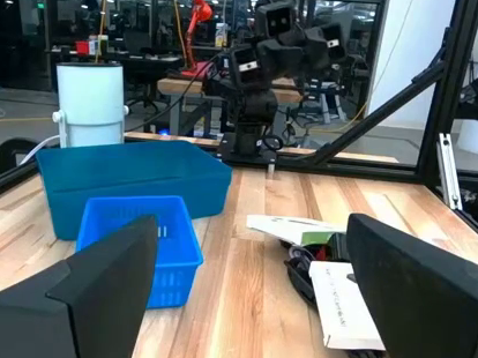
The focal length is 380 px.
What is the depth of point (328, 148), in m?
0.77
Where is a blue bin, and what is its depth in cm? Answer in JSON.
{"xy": [156, 168], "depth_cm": 67.1}
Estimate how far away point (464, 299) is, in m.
0.06
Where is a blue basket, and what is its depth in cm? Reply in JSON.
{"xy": [110, 213], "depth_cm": 45.2}
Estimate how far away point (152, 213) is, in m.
0.47
